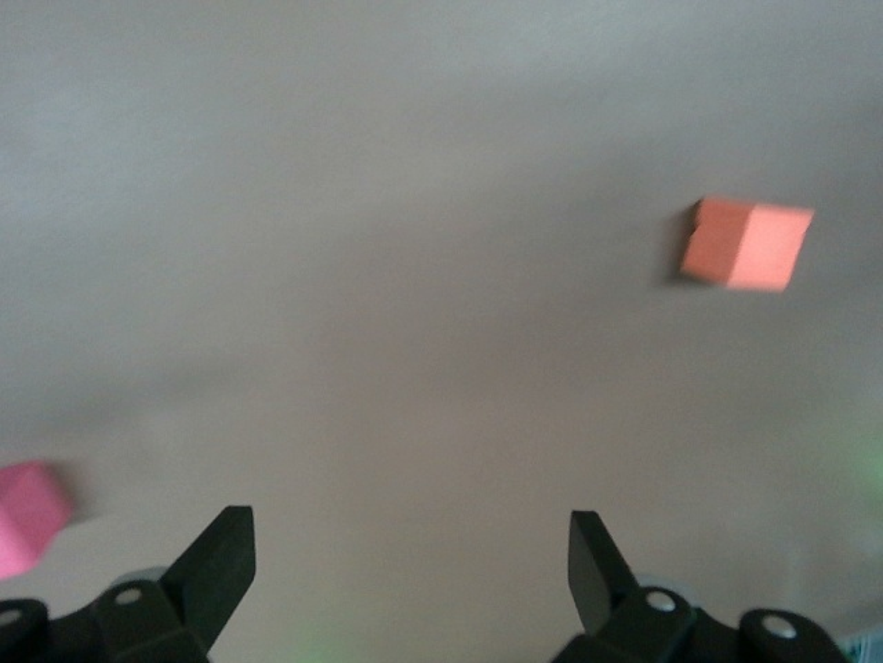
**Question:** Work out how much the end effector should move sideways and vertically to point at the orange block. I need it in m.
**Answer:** Right: 0.242 m; up: 0.110 m

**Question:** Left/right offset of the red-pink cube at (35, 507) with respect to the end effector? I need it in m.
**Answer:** Left: 0.313 m

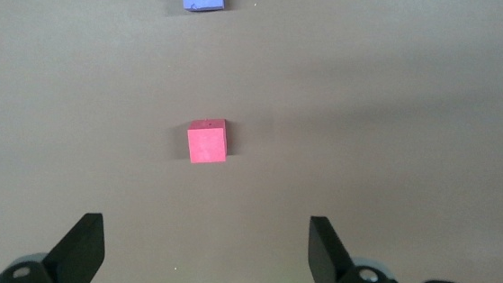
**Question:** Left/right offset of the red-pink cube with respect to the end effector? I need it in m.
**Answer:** Left: 0.027 m

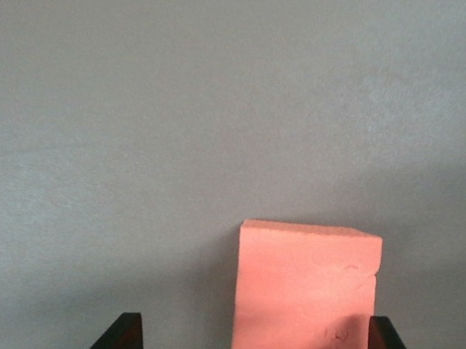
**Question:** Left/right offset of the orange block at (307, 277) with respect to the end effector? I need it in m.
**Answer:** Right: 0.021 m

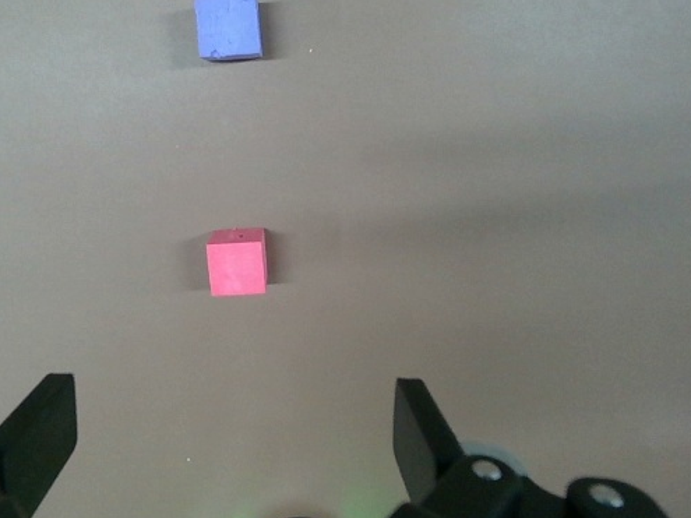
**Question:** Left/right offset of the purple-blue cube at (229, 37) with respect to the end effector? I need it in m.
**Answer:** Left: 0.030 m

